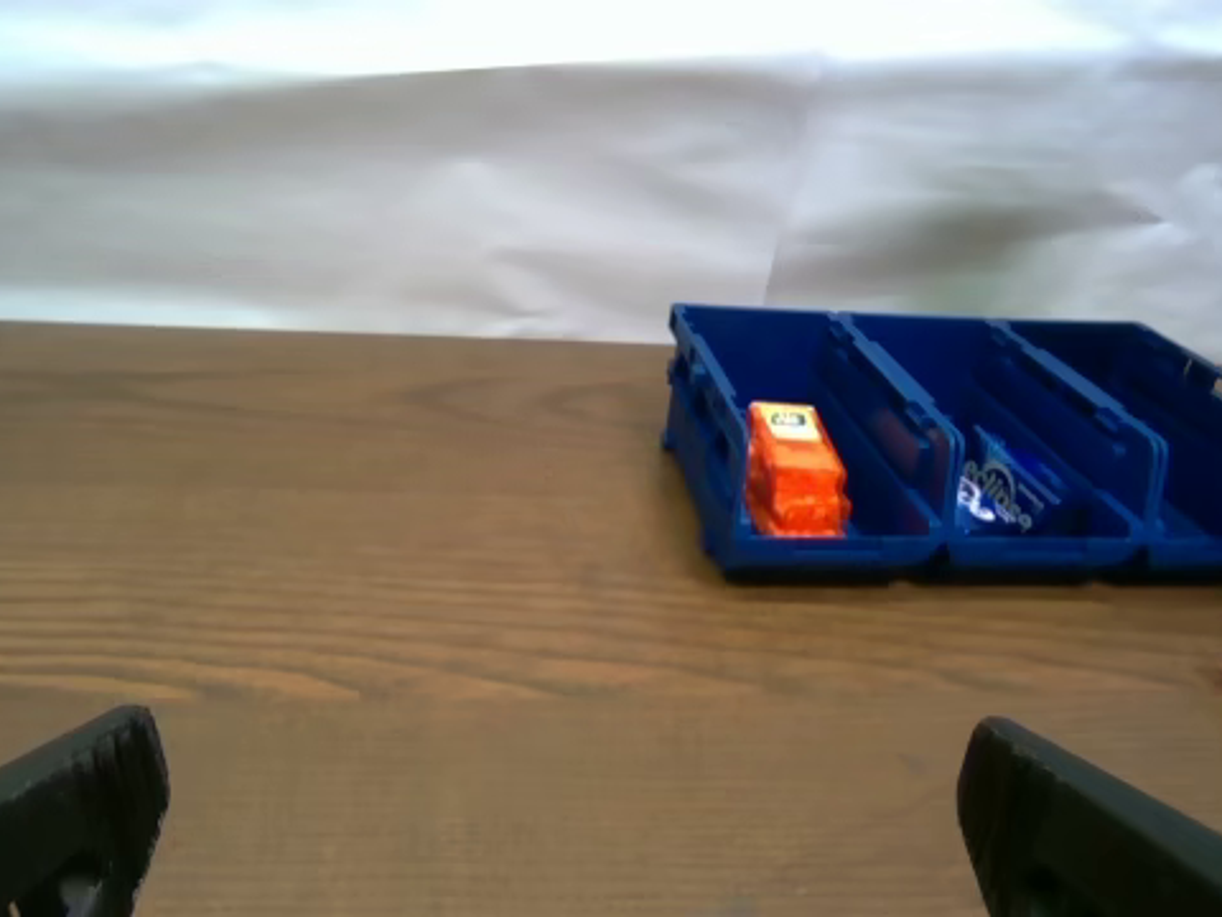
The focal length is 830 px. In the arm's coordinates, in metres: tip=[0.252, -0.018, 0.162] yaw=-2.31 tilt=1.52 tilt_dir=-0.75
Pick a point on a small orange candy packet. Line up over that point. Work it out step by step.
Small orange candy packet: pixel (795, 475)
Going straight down, the gripper lands: below the picture
Offset right in the picture ~ 0.116 m
Offset up in the picture ~ 0.290 m
Picture right, in the arm's axes = (cos(yaw), sin(yaw)) = (cos(-2.31), sin(-2.31)) = (-0.674, -0.739)
Picture up, in the arm's axes = (-sin(yaw), cos(yaw)) = (0.739, -0.674)
Move = offset right * picture right + offset up * picture up = 0.116 * (-0.674, -0.739) + 0.290 * (0.739, -0.674) = (0.136, -0.281) m
Goal = tip + move = (0.252, -0.018) + (0.136, -0.281) = (0.388, -0.299) m
Distance to move = sqrt(0.136**2 + (-0.281)**2) = 0.312 m
Already lined up (within 0.02 m)? 0.312 >= 0.02, so no
